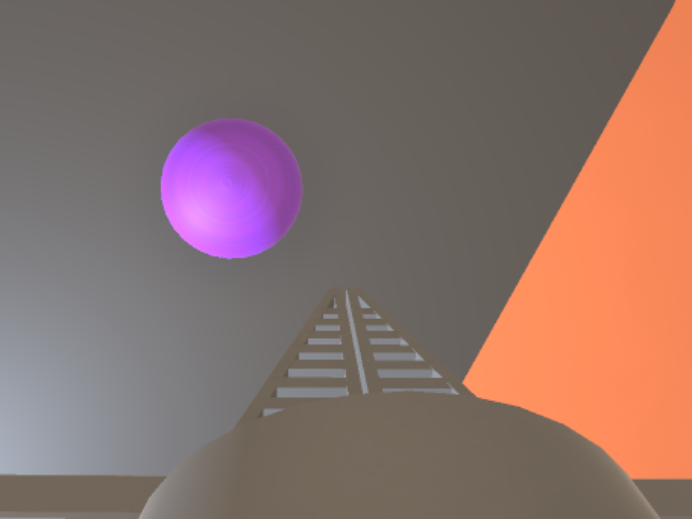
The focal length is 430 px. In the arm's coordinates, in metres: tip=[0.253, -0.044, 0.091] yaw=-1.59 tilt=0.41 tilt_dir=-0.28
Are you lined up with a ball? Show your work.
Ball: at (231, 188)
Where the gripper would land: (301, 257)
Offset right in the image ≈ -0.036 m
Offset up in the image ≈ 0.034 m
Image right, in the arm's axes = (cos(yaw), sin(yaw)) = (cos(-1.59), sin(-1.59)) = (-0.019, -1.000)
Image up, in the arm's axes = (-sin(yaw), cos(yaw)) = (1.000, -0.019)
Move = offset right × image right + offset up × image up = -0.036 × (-0.019, -1.000) + 0.034 × (1.000, -0.019) = (0.035, 0.035) m
Goal = tip + move = (0.253, -0.044) + (0.035, 0.035) = (0.288, -0.009) m
Distance to move = √(0.035² + 0.035²) = 0.049 m
Lined up (within 0.02 m)? 0.049 ≥ 0.02, so no
